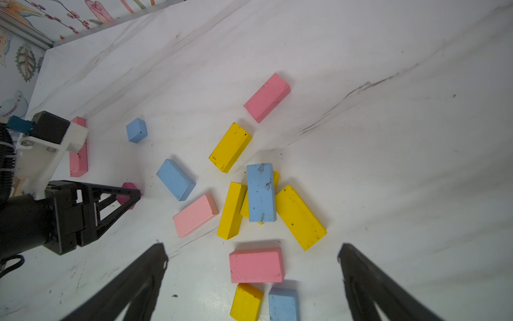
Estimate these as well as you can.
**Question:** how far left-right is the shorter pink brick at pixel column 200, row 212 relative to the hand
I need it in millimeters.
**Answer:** Roughly 68 mm left.

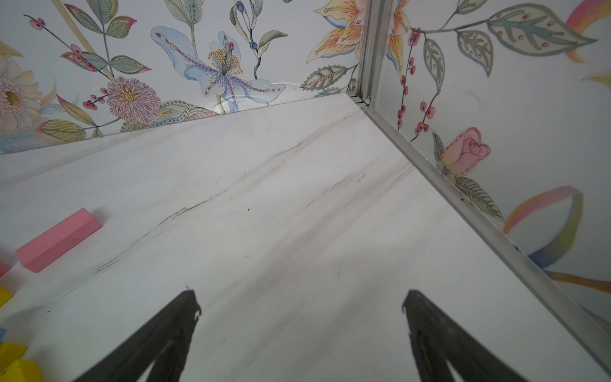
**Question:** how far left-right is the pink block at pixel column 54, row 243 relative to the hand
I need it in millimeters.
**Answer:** Roughly 245 mm left.

